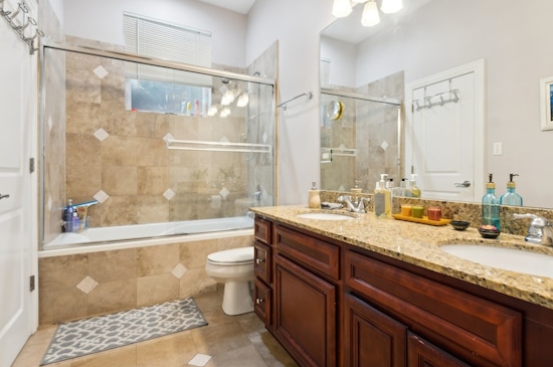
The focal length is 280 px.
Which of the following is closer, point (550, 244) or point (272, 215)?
point (550, 244)

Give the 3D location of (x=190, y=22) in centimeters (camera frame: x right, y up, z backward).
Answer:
(-97, 182, -326)

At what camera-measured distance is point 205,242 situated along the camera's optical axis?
2481 millimetres

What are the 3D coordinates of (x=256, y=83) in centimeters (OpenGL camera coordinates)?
(-20, 105, -300)

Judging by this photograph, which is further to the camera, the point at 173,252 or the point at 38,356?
the point at 173,252

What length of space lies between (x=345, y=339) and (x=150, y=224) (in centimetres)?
249

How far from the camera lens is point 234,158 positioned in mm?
3292

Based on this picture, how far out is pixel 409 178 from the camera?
1478 mm

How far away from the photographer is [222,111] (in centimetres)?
332

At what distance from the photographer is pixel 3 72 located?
153cm

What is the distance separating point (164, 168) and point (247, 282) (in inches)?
65.0

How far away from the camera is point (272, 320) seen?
1674mm

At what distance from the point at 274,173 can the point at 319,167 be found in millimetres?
776

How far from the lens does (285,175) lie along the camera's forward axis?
273 centimetres

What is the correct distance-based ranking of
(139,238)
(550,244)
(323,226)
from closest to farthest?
(550,244)
(323,226)
(139,238)

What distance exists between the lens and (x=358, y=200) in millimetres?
1849

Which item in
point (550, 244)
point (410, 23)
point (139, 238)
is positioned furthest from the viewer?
point (139, 238)

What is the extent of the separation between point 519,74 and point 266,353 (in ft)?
5.86

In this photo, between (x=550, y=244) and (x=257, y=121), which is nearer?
(x=550, y=244)

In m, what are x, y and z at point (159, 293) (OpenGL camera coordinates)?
(-0.93, -0.88, -2.30)

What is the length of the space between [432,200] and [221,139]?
2.49 metres

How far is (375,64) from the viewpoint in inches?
66.9

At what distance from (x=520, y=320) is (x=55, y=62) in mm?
3253
